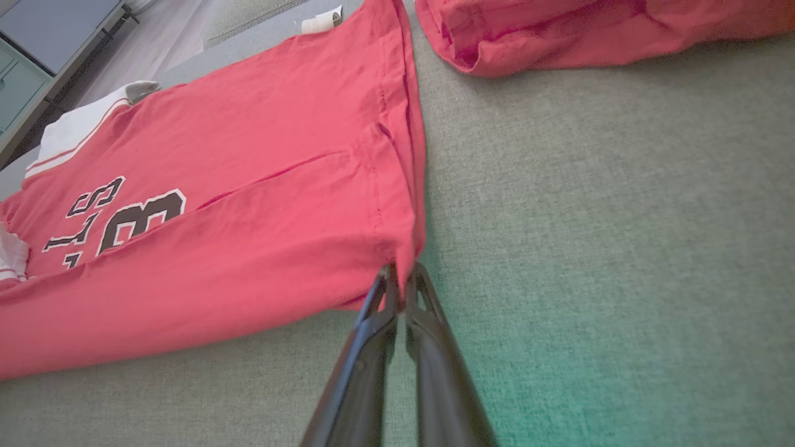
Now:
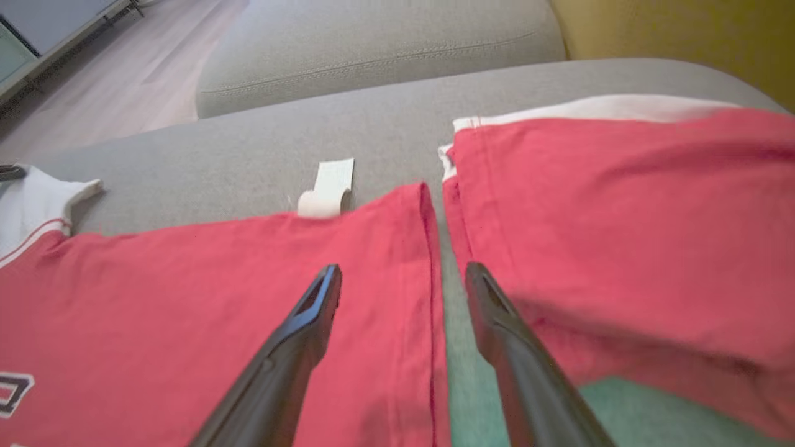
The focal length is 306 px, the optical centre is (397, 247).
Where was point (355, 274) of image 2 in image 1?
[348, 53]
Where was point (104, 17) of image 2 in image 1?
[103, 30]
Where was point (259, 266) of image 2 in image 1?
[278, 71]
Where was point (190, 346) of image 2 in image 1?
[237, 120]
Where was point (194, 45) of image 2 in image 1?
[192, 37]
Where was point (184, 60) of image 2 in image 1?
[185, 52]
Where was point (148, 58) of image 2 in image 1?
[152, 57]
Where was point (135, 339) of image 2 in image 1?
[197, 131]
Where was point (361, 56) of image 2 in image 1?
out of view
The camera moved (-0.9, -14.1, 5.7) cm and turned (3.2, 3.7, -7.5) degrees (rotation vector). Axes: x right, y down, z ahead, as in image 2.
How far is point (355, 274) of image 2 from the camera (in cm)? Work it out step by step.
Match in image 1: (348, 53)
Lens distortion: small
Corrected for the turn = (348, 53) rotated by (-3.2, -3.7, 7.5) degrees = (354, 69)
Parallax in y = 69 - 274 = -205 px
Pixels from centre = 69 - 247 = -178 px
Depth = (focal length * move down - pixels from centre * move ahead) / parallax = (306 * (-14.1) - (-178) * 5.7) / (-205) = (-4314.6 - (-1014.6)) / (-205) = -3300 / (-205) = 16.1 cm
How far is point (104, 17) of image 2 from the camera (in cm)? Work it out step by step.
Match in image 1: (103, 30)
Lens distortion: too large to triangulate
Depth ≈ 190.8 cm
